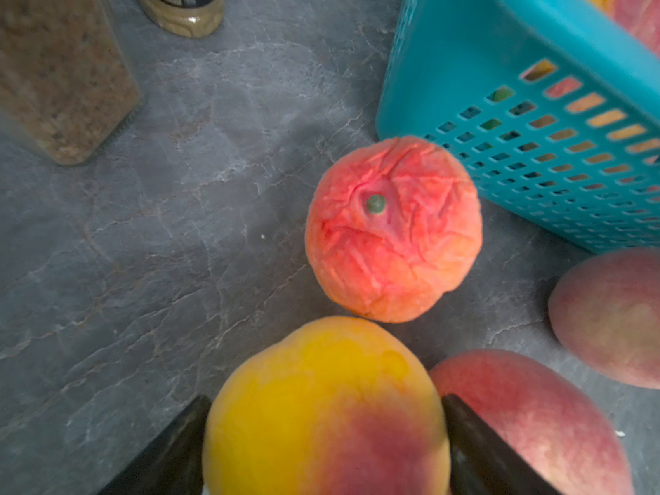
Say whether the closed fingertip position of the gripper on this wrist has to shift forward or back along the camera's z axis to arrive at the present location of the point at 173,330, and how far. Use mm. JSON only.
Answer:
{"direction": "forward", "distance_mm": 22}

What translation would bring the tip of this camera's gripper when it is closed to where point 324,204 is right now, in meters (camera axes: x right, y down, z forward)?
(0.000, -0.066, 0.005)

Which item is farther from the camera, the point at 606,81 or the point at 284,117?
the point at 284,117

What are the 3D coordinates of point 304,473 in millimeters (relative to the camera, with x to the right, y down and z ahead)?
(-6, 48, 62)

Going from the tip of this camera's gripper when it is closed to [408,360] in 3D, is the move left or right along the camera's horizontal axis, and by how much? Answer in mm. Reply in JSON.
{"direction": "right", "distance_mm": 26}

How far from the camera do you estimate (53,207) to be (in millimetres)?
110

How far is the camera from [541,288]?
19.6cm

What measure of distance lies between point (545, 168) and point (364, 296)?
109 millimetres

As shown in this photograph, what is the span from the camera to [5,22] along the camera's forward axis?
0.217 feet

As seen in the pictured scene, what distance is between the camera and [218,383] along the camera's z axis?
0.118 meters

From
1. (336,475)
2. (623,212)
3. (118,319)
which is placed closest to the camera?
(336,475)

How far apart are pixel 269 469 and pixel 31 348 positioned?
105 mm

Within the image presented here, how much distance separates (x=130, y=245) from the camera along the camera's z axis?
0.117m

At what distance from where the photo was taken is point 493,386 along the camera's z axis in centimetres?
10.3

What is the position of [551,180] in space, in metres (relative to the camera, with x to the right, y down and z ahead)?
(0.109, -0.031, 0.139)

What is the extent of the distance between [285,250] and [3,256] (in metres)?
0.108

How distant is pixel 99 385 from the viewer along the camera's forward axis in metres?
0.105

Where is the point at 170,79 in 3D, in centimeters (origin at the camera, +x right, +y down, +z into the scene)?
(-7.9, -7.8, 13.6)

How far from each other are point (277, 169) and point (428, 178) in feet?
0.272

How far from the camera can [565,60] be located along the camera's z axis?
3.03 inches

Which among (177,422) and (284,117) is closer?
(177,422)

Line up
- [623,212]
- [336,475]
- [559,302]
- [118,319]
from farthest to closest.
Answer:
[559,302], [623,212], [118,319], [336,475]

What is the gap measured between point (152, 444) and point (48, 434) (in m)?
0.065

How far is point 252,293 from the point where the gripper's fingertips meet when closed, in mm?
58

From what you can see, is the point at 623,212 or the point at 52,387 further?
the point at 623,212

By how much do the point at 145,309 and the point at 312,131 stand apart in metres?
0.117

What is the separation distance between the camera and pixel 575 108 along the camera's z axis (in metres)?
0.095
